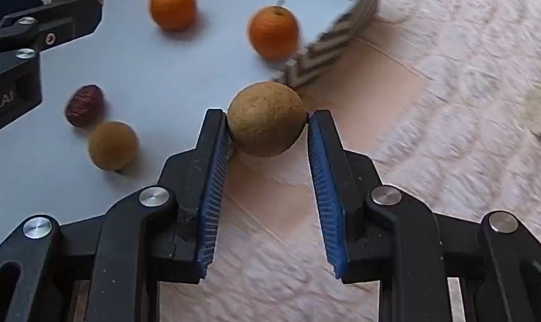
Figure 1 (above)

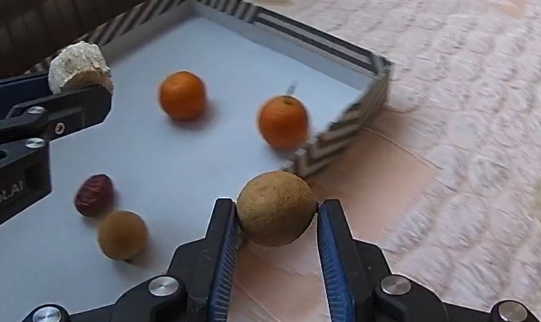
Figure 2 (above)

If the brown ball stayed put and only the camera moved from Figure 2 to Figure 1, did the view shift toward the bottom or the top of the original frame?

The bottom.

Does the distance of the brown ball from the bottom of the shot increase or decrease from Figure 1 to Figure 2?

Decrease.

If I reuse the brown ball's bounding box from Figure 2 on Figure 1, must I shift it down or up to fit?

Up.

